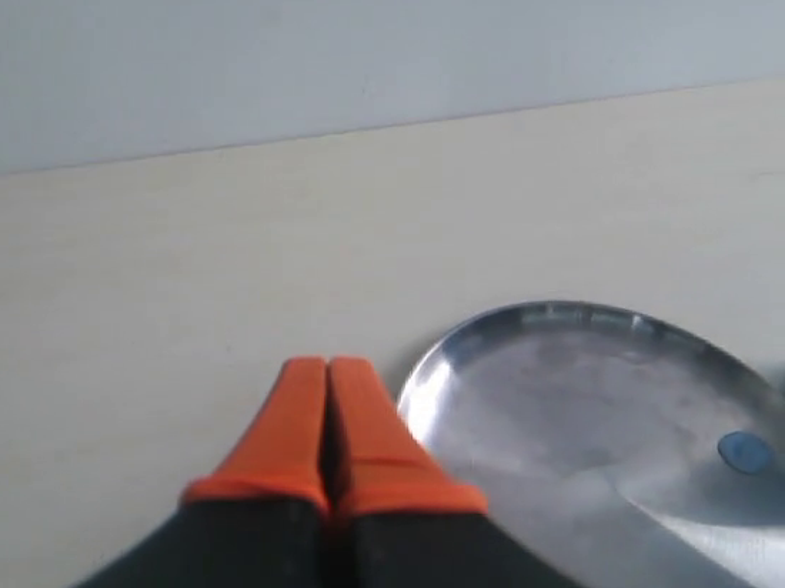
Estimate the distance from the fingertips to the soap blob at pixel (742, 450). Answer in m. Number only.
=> 0.401
